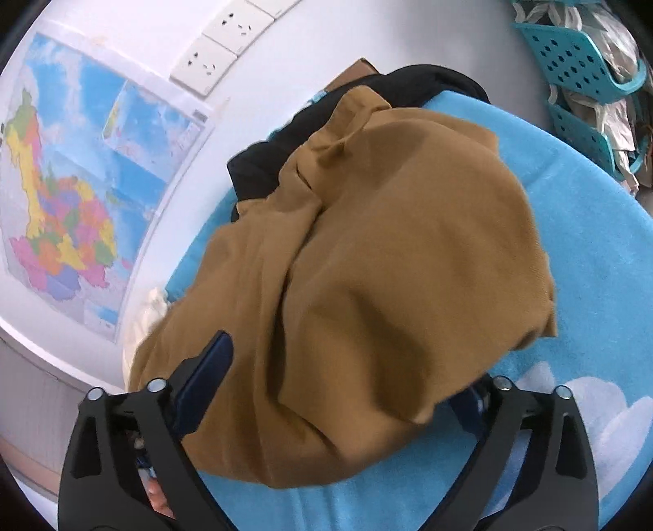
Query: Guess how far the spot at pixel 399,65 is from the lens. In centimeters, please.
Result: 35 cm
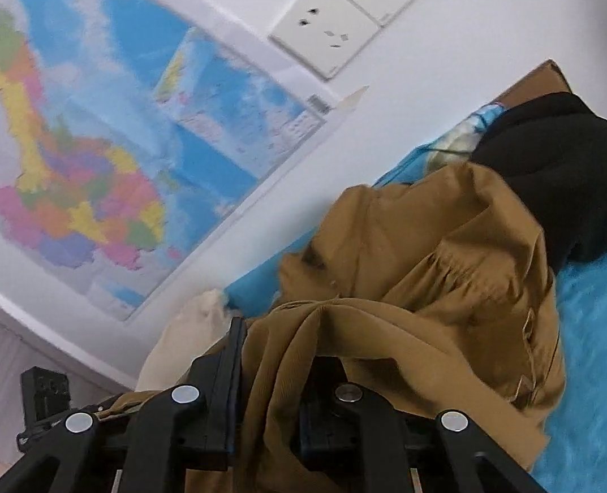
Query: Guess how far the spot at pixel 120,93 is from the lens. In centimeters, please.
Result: 40 cm
